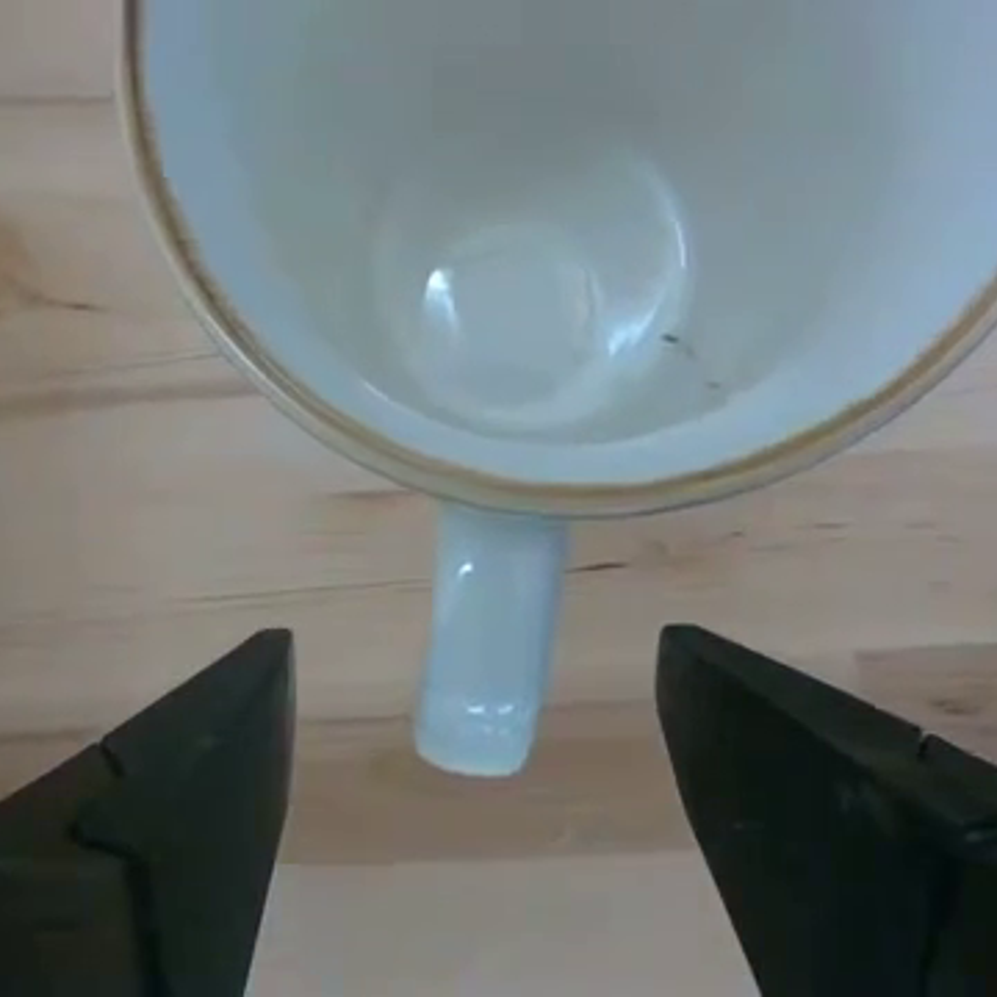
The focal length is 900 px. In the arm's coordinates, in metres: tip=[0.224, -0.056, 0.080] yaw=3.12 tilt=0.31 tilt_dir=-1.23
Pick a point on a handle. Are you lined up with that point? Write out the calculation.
Handle: pixel (491, 652)
Spot straight below the gripper: (477, 656)
Error right in the image ≈ 0.002 m
Error up in the image ≈ 0.002 m
Image right, in the arm's axes = (cos(yaw), sin(yaw)) = (cos(3.12), sin(3.12)) = (-1.000, 0.022)
Image up, in the arm's axes = (-sin(yaw), cos(yaw)) = (-0.022, -1.000)
Move = error right * image right + error up * image up = 0.002 * (-1.000, 0.022) + 0.002 * (-0.022, -1.000) = (-0.002, -0.002) m
Target = tip + move = (0.224, -0.056) + (-0.002, -0.002) = (0.222, -0.058) m
Distance to move = sqrt((-0.002)^2 + (-0.002)^2) = 0.003 m
Lined up (within 0.02 m)? 0.003 < 0.02, so yes
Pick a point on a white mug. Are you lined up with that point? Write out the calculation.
White mug: pixel (613, 250)
Spot straight below the gripper: (477, 656)
Error right in the image ≈ 0.028 m
Error up in the image ≈ 0.069 m
Image right, in the arm's axes = (cos(yaw), sin(yaw)) = (cos(3.12), sin(3.12)) = (-1.000, 0.022)
Image up, in the arm's axes = (-sin(yaw), cos(yaw)) = (-0.022, -1.000)
Move = error right * image right + error up * image up = 0.028 * (-1.000, 0.022) + 0.069 * (-0.022, -1.000) = (-0.030, -0.068) m
Target = tip + move = (0.224, -0.056) + (-0.030, -0.068) = (0.194, -0.124) m
Distance to move = sqrt((-0.030)^2 + (-0.068)^2) = 0.074 m
Lined up (within 0.02 m)? 0.074 >= 0.02, so no
